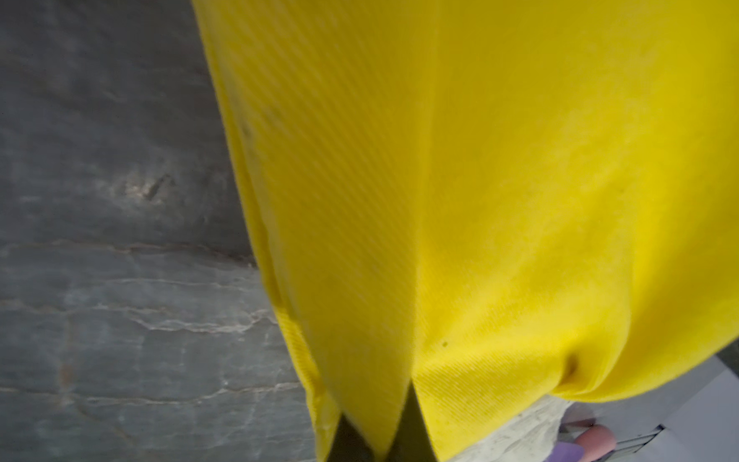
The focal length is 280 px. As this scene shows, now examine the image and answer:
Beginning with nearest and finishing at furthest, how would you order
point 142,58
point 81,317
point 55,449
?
point 142,58, point 81,317, point 55,449

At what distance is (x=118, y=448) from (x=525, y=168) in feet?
0.608

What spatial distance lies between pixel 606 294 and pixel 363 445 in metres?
0.110

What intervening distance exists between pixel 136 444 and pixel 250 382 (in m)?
0.052

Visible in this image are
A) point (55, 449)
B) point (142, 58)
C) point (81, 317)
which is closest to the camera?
point (142, 58)

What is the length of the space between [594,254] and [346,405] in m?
0.098

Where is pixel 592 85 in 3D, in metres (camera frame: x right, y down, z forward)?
(0.060, -0.037, 0.075)

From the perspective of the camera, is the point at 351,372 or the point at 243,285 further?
the point at 243,285

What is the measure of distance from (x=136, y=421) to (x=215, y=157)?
0.365 feet

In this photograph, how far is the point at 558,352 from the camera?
0.428 ft

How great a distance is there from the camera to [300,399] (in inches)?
5.63

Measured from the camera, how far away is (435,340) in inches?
4.36

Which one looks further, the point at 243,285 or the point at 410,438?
the point at 243,285

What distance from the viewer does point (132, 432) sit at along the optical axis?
4.68 inches

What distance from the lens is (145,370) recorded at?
0.347ft

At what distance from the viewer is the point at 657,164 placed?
9.3 cm

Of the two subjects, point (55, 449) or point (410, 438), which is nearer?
point (410, 438)

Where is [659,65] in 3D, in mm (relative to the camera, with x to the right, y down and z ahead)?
(82, -44, 77)

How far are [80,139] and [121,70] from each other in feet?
0.063

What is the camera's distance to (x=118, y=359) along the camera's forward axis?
100 mm

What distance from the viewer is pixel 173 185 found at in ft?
0.255

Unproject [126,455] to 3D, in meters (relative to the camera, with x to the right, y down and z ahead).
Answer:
(-0.104, 0.090, 0.124)

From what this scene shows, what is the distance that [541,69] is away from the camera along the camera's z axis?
70 millimetres
